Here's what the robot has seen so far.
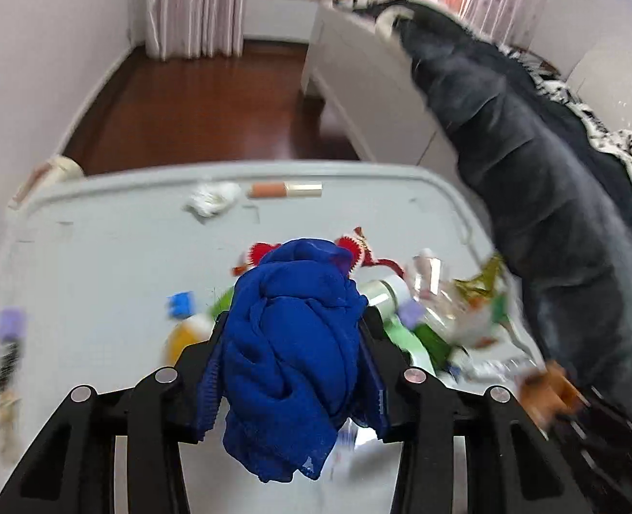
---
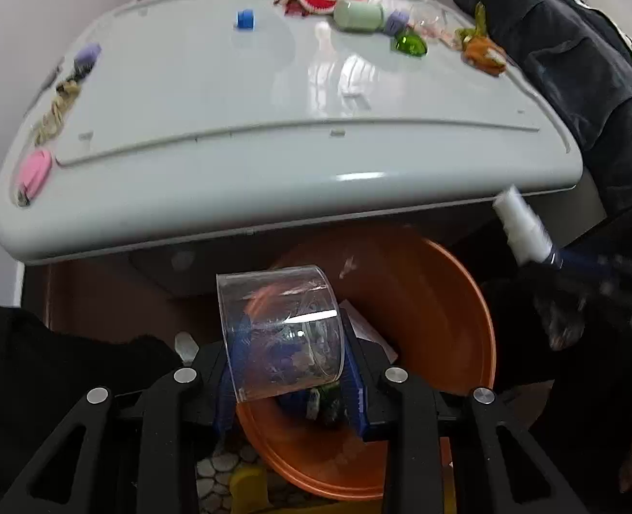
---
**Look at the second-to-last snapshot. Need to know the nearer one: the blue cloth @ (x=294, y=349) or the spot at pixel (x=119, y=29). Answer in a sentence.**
The blue cloth @ (x=294, y=349) sits closer.

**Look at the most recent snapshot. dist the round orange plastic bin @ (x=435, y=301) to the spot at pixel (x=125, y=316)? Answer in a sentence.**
They're about 52.8 cm apart.

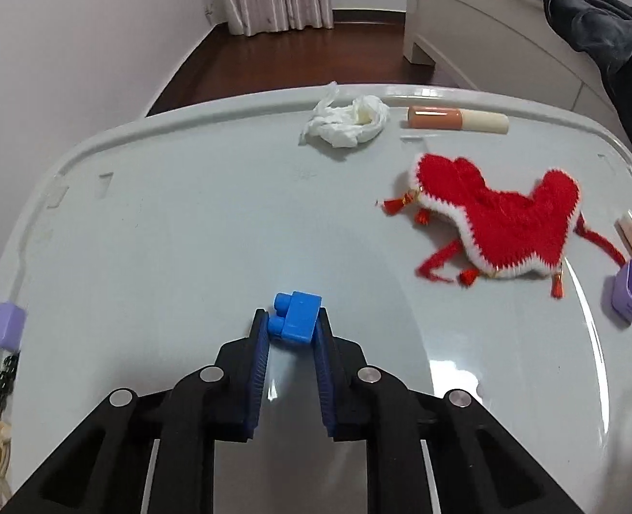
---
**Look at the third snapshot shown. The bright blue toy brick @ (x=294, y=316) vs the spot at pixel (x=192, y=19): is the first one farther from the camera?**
No

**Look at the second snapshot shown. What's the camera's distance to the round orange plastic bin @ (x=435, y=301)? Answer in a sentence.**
Its depth is about 30.7 cm.

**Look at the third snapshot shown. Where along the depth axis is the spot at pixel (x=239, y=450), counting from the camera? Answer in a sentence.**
It's roughly 9.6 cm from the lens.

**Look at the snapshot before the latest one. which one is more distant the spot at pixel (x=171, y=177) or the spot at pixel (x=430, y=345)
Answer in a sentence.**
That would be the spot at pixel (x=430, y=345).

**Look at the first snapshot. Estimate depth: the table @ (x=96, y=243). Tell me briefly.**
25.1 cm or so.

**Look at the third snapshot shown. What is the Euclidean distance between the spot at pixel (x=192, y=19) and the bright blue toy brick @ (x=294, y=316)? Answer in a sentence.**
They're about 154.0 cm apart.

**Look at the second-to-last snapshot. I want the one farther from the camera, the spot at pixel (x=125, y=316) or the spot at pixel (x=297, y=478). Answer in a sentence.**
It would be the spot at pixel (x=125, y=316).

